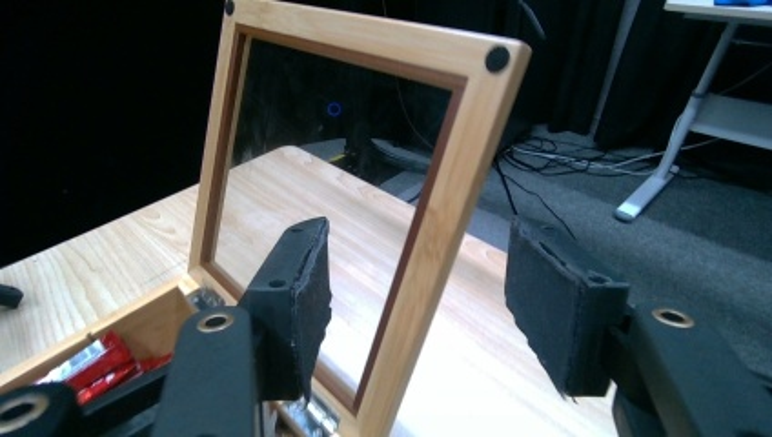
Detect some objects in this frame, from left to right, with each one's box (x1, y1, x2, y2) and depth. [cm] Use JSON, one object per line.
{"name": "black plastic object", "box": [151, 306, 262, 435], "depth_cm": 6.5}
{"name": "black plastic object", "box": [239, 217, 331, 401], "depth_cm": 8.6}
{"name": "black plastic object", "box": [486, 46, 510, 73], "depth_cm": 16.1}
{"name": "black plastic object", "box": [504, 217, 628, 397], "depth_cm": 9.3}
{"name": "white desk", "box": [615, 0, 772, 222], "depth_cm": 143.5}

